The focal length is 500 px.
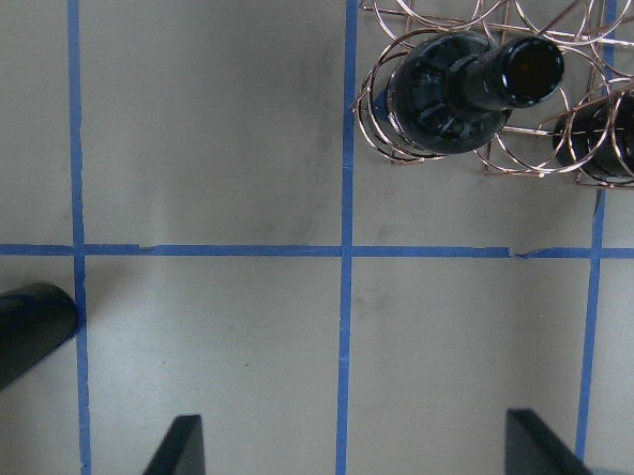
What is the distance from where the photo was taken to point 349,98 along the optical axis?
17.53 inches

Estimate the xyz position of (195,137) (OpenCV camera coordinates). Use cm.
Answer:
(-10.9, -9.0, 44.4)

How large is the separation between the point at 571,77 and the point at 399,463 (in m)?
0.40

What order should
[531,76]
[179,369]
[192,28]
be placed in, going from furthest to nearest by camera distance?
[179,369], [192,28], [531,76]

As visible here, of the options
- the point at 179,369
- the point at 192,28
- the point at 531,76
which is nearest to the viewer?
the point at 531,76

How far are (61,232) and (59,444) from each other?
203mm

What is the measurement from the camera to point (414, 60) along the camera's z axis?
285 millimetres

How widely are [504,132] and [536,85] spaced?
268 mm

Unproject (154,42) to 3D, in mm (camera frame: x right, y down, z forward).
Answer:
(-142, -171, 433)

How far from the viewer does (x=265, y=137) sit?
0.45 metres

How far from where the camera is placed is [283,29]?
436mm

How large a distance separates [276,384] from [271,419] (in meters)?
0.04

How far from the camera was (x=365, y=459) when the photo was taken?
0.48 metres

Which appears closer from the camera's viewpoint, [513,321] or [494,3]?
[494,3]

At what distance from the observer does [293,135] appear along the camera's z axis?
447 millimetres

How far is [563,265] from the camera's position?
1.539 feet

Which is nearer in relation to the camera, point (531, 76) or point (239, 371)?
point (531, 76)

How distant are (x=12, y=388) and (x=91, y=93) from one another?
28.4 cm

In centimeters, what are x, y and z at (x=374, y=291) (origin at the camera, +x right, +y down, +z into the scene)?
(5.4, 5.1, 46.5)

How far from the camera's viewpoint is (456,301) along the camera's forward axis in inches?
18.46

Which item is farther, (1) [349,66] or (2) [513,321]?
(2) [513,321]

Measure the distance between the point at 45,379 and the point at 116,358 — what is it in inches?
2.72

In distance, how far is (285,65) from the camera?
1.443 ft
